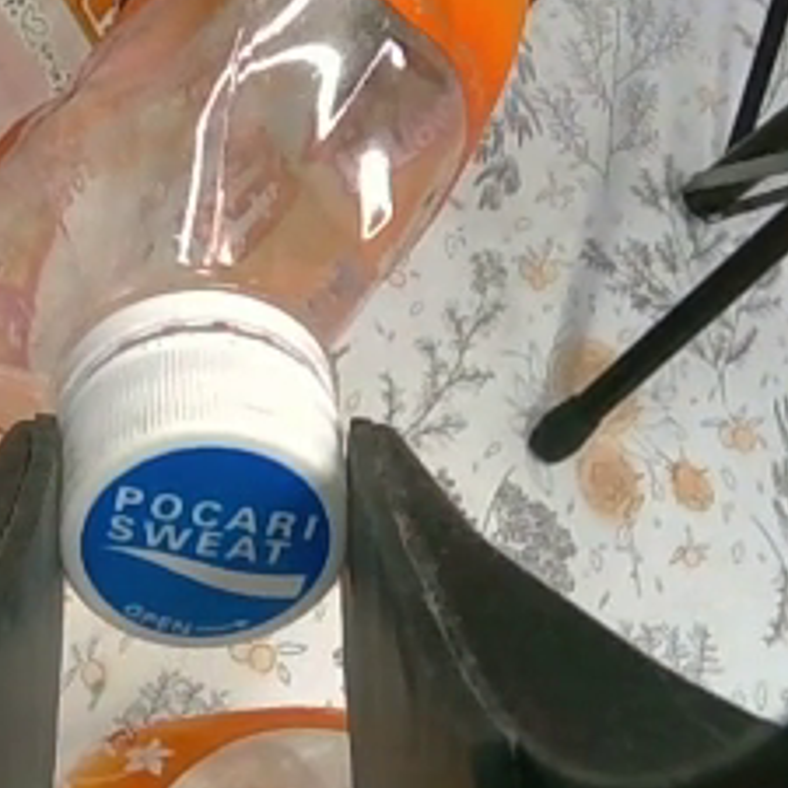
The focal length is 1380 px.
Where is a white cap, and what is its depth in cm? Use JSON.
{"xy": [204, 467], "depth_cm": 13.0}
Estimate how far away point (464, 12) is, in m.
0.172
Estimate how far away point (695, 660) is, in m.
0.521
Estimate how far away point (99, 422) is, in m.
0.135
